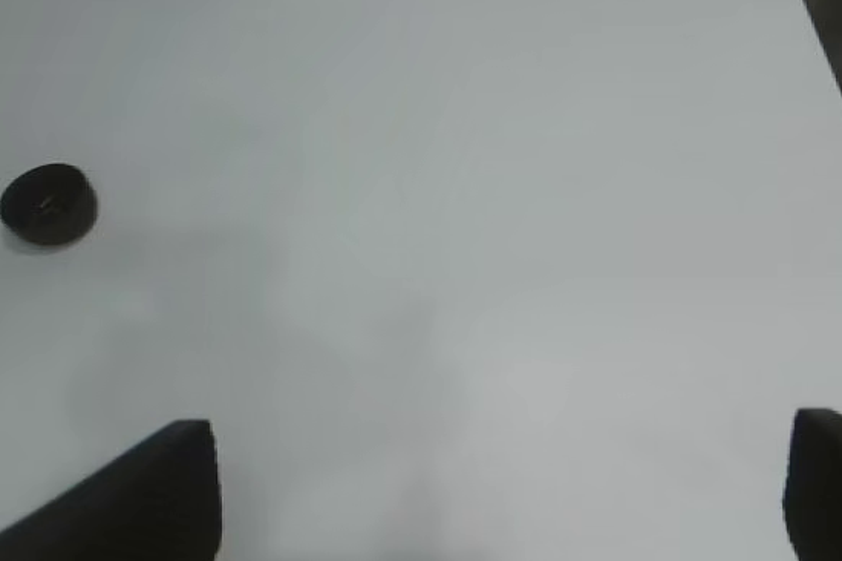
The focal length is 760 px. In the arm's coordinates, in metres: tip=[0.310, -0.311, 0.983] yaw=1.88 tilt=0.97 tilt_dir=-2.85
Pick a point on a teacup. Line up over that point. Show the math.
Teacup: pixel (48, 203)
Going straight down, the gripper lands: below the picture
Error right in the picture ≈ -0.222 m
Error up in the picture ≈ 0.224 m
Picture right, in the arm's axes = (cos(yaw), sin(yaw)) = (cos(1.88), sin(1.88)) = (-0.304, 0.953)
Picture up, in the arm's axes = (-sin(yaw), cos(yaw)) = (-0.953, -0.304)
Move = error right × picture right + error up × picture up = -0.222 × (-0.304, 0.953) + 0.224 × (-0.953, -0.304) = (-0.146, -0.280) m
Target = tip + move = (0.310, -0.311) + (-0.146, -0.280) = (0.164, -0.591) m
Distance to move = √((-0.146)² + (-0.280)²) = 0.316 m
Lined up before the move (within 0.02 m)? 0.316 ≥ 0.02, so no
